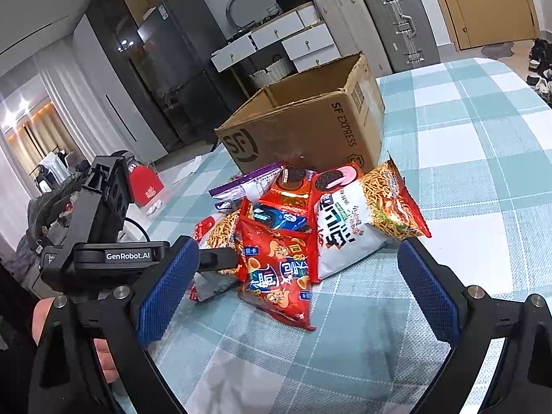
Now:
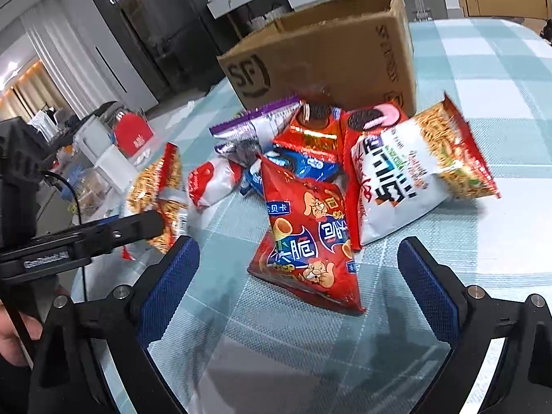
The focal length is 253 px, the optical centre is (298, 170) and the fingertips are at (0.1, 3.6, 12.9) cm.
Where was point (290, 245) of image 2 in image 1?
[258, 276]
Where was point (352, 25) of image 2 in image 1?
[313, 104]
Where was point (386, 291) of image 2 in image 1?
[336, 313]
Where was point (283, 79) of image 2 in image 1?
[268, 148]
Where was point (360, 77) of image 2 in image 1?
[326, 144]
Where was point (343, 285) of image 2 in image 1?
[296, 307]
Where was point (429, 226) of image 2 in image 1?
[375, 263]
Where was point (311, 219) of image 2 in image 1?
[274, 259]
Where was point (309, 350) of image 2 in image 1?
[275, 355]
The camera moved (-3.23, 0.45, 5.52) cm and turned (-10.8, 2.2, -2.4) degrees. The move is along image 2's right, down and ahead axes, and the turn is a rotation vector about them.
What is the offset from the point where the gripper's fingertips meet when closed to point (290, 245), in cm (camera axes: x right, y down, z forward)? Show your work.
Match in image 1: (258, 276)
Lens distortion: small
Without the rotation = (258, 276) rotated by (10.8, -2.2, 2.4) degrees = (247, 222)
Shift in x = 247 - 290 = -43 px
Pixels from centre = 247 - 298 = -51 px
Depth = (focal length × move right - pixels from centre × move ahead) / shift = (253 × (-3.23) - (-51) × 5.52) / (-43) = (-817.19 - (-281.52)) / (-43) = -535.67 / (-43) = 12.5 cm
Right of the camera = (x - centre x) × depth / focal length = (290 - 298) × 12.5 / 253 = -0.4 cm
Down from the camera = (y - centre y) × depth / focal length = (245 - 170) × 12.5 / 253 = 3.7 cm
From the fingertips = (right, down, depth) - fingertips = (-0.4, 3.7, 12.5) - (0.1, 3.6, 12.9) = (-0.5, 0.1, -0.4) cm
Would closing now pinch that exact spot? yes
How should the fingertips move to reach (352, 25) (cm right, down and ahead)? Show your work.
Match in image 1: (313, 104)
Lens distortion: too large to triangulate
Depth by eye ≈ 17.3 cm
Right of the camera ≈ 4.2 cm
Down from the camera ≈ -11.5 cm
From the fingertips = (right, down, depth) - fingertips = (4.2, -11.5, 17.3) - (0.1, 3.6, 12.9) = (4.1, -15.1, 4.4) cm
Would closing now pinch that exact spot? no
